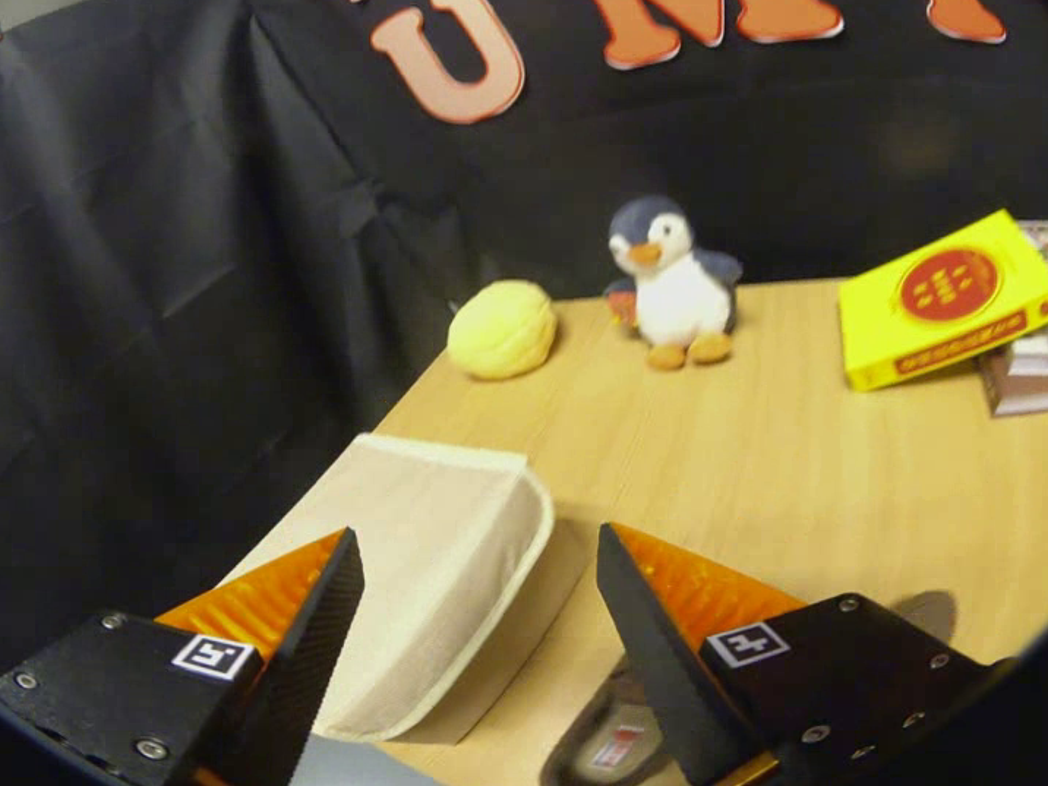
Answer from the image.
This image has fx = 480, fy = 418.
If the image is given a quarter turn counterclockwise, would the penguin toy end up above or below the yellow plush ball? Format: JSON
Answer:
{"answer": "above"}
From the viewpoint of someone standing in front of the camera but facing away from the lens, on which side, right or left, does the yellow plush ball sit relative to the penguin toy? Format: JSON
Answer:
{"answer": "left"}
